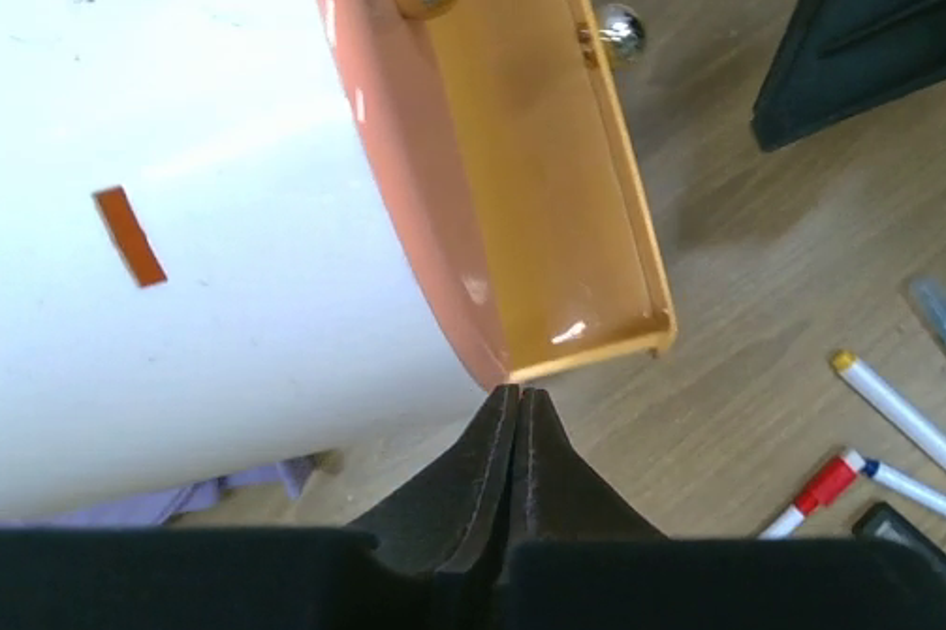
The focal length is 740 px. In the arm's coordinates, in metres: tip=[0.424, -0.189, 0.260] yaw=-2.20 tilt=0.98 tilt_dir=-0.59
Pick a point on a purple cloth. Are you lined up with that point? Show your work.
Purple cloth: at (153, 508)
Where the gripper would land if it went straight down: (572, 392)
Offset right in the picture ~ -0.214 m
Offset up in the picture ~ -0.059 m
Picture right, in the arm's axes = (cos(yaw), sin(yaw)) = (cos(-2.20), sin(-2.20)) = (-0.589, -0.808)
Picture up, in the arm's axes = (-sin(yaw), cos(yaw)) = (0.808, -0.589)
Move = offset right * picture right + offset up * picture up = -0.214 * (-0.589, -0.808) + (-0.059) * (0.808, -0.589) = (0.078, 0.208) m
Target = tip + move = (0.424, -0.189) + (0.078, 0.208) = (0.502, 0.019) m
Distance to move = sqrt(0.078**2 + 0.208**2) = 0.222 m
Lined up (within 0.02 m)? 0.222 >= 0.02, so no
